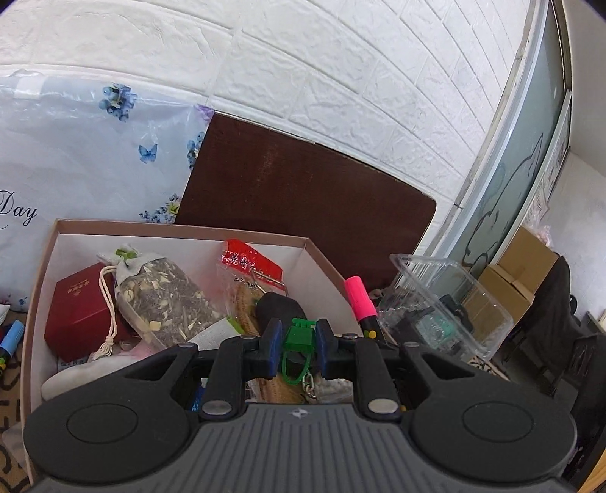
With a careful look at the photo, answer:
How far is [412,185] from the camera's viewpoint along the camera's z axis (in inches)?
20.84

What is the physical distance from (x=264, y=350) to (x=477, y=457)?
0.264ft

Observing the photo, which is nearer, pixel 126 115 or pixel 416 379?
pixel 416 379

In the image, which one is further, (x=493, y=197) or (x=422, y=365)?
(x=493, y=197)

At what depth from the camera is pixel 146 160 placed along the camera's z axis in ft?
0.721

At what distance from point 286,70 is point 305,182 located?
140mm

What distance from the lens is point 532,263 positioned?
1.157 meters

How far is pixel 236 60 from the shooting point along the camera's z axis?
0.769ft

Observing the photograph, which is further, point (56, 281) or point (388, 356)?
point (56, 281)

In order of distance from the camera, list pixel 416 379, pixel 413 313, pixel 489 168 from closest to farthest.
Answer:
pixel 416 379 → pixel 413 313 → pixel 489 168

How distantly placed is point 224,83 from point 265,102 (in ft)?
0.182

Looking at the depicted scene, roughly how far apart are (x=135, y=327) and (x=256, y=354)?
11.8 cm

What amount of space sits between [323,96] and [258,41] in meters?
0.113

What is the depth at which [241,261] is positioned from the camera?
0.303 meters

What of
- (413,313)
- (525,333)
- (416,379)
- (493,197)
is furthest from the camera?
(525,333)

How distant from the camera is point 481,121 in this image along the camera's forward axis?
1.782 ft

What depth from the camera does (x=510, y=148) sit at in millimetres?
678

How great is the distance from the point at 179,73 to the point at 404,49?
0.327 metres

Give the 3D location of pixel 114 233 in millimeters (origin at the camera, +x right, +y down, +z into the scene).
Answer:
(-176, -23, 227)

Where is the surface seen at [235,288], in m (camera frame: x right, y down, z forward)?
(-0.064, 0.031, 0.282)

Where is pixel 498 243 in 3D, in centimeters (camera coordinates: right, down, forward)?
(108.4, -7.6, 124.8)

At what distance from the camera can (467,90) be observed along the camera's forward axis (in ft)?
1.478

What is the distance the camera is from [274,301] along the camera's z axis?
264 millimetres
